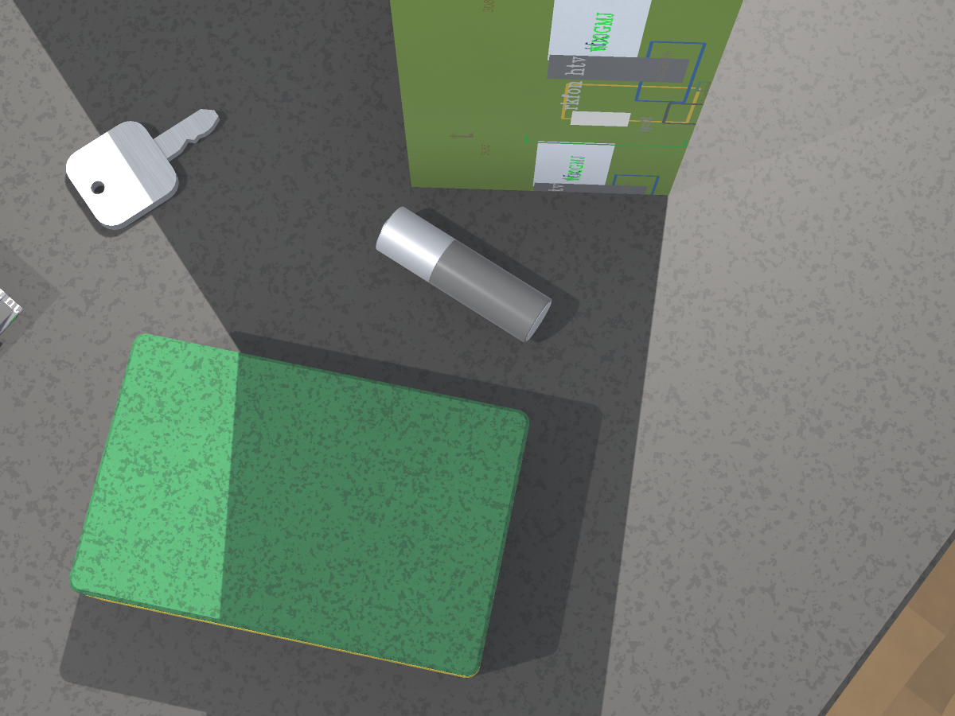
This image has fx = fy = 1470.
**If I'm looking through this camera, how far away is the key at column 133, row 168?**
Around 16.6in.

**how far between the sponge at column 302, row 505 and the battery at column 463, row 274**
Around 3.1in.

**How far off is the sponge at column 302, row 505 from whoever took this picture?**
Around 14.7in.

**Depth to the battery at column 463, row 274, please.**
Around 15.9in.

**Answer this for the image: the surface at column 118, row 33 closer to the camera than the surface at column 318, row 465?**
No.

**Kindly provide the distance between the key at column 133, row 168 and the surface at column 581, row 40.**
Around 6.1in.

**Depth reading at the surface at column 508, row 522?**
Around 14.7in.

